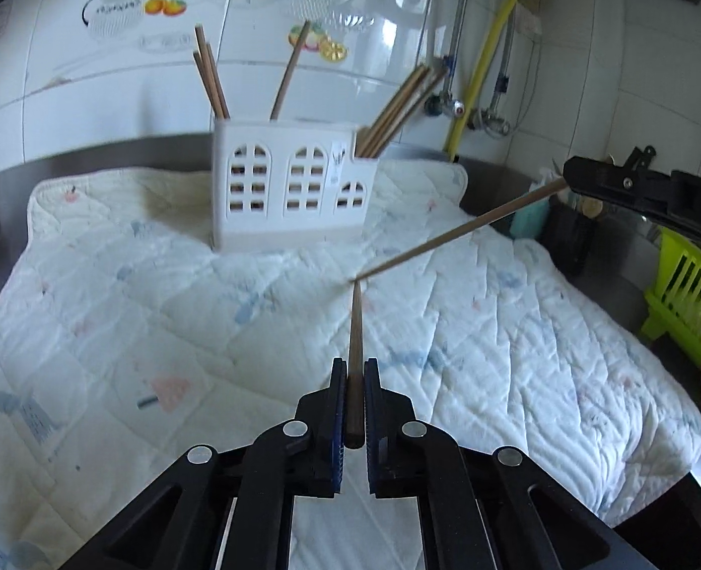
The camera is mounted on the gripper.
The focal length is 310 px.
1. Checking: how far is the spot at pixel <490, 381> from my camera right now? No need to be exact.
9 inches.
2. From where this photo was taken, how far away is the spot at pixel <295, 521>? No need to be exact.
5 inches.
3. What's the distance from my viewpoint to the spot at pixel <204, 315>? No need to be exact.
9 inches.
